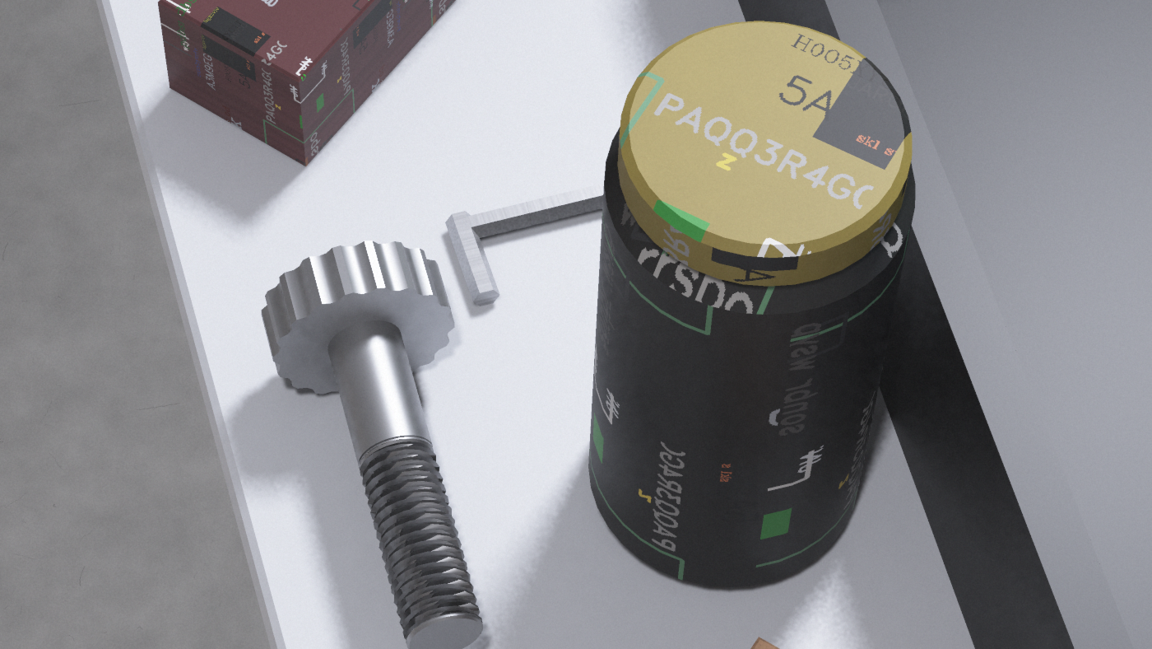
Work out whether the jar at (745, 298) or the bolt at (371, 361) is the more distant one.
bolt
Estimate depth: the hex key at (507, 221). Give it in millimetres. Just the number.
845
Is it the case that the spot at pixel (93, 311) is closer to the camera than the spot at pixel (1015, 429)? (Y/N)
N.
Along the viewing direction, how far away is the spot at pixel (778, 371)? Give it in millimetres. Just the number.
700
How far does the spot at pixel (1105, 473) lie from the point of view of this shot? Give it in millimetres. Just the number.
809
